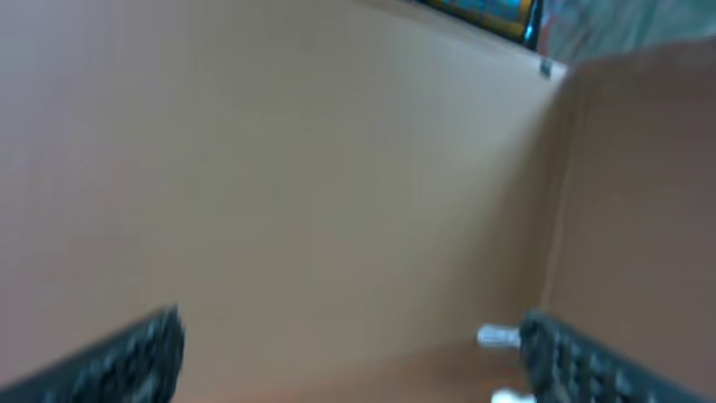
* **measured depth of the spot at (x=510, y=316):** 104 cm
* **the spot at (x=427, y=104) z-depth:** 78 cm
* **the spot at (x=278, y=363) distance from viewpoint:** 72 cm
